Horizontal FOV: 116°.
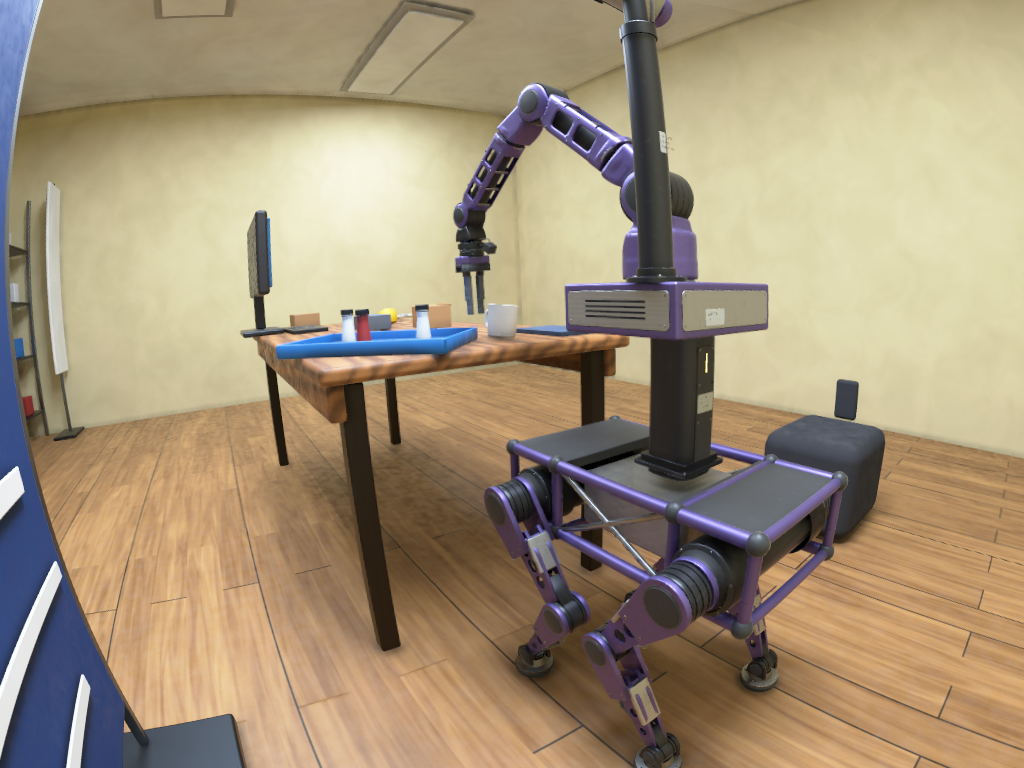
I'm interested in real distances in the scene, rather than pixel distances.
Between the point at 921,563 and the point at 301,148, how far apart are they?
539.3cm

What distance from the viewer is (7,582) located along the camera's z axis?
36.9cm

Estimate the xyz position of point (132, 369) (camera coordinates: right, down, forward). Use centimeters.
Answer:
(-342.6, -13.1, 366.9)

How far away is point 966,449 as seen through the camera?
6.894 ft

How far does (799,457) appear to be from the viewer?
1.564 metres

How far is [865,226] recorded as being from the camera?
2548mm

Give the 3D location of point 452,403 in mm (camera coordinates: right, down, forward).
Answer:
(-475, 156, 4018)

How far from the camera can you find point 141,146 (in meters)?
3.378

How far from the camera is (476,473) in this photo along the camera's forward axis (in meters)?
2.443

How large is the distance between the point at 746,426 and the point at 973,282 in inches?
68.32

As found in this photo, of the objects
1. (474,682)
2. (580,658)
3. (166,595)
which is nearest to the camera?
(474,682)

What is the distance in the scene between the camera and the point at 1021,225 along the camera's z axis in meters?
1.670

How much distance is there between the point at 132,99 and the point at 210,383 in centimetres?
285.8

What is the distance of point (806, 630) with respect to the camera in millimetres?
1074

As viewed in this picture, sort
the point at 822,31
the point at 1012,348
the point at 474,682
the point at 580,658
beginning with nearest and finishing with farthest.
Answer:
1. the point at 474,682
2. the point at 580,658
3. the point at 1012,348
4. the point at 822,31

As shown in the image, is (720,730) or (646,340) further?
(646,340)

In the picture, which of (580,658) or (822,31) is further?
(822,31)

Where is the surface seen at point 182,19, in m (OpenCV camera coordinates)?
(-2.263, -2.504, 2.302)

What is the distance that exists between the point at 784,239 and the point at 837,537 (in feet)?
7.744

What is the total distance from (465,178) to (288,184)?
6.387ft

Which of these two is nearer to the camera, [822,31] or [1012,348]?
[1012,348]

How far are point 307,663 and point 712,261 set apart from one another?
3.685m

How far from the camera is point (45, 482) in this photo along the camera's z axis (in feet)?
6.999
